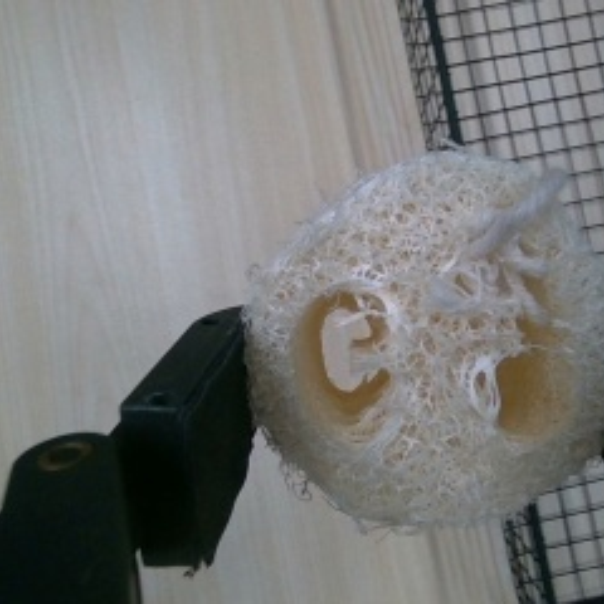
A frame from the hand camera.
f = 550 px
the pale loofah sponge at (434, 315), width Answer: 2 inches
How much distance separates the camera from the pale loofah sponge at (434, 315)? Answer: 3 inches
